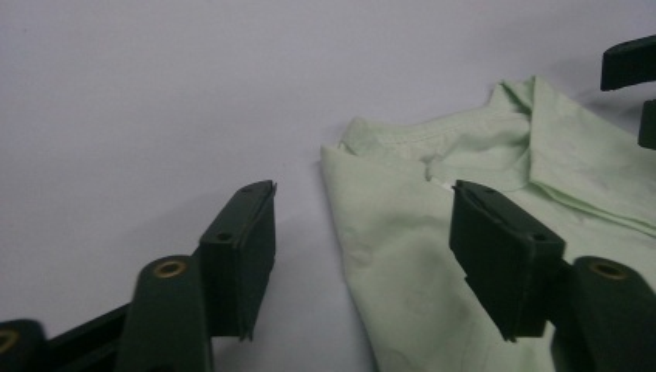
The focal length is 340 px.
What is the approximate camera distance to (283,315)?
4.03 inches

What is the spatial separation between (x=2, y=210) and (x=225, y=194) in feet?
0.219

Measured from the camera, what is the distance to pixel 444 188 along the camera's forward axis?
132 mm

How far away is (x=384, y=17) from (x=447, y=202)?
0.145 m

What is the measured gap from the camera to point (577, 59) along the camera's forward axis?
23.3 cm

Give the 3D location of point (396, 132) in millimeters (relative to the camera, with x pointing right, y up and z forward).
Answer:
(31, 24, 151)

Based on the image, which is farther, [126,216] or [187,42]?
[187,42]

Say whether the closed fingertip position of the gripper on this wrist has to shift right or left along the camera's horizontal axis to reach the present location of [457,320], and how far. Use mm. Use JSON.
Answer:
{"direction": "right", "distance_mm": 30}

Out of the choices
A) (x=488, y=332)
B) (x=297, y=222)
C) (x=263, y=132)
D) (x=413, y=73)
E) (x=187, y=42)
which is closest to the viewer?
(x=488, y=332)

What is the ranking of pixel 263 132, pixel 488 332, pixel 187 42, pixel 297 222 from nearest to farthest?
pixel 488 332 < pixel 297 222 < pixel 263 132 < pixel 187 42

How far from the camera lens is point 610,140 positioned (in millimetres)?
176

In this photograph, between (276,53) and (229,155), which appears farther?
(276,53)

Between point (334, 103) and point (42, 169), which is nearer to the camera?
point (42, 169)

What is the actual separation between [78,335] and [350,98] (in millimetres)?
136

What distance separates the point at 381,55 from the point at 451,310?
5.57 inches

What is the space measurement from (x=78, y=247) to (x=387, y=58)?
166 mm

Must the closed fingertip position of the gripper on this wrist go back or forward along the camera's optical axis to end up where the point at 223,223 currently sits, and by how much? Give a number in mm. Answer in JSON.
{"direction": "back", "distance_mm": 38}

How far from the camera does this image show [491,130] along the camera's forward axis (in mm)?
159

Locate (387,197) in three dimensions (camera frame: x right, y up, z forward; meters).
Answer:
(0.022, -0.004, 0.126)

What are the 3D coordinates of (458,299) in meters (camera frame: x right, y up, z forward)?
(0.040, -0.034, 0.101)

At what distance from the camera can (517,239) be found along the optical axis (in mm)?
62

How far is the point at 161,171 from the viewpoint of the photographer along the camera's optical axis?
0.399 ft

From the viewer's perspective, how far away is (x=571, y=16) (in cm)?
27.3

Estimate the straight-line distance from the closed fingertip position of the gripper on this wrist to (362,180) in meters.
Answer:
0.019

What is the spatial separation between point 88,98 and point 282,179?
0.279ft

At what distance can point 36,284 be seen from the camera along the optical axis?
0.094 metres

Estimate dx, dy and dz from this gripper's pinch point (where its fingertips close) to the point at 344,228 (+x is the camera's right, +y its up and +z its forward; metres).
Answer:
(-0.004, -0.008, 0.006)
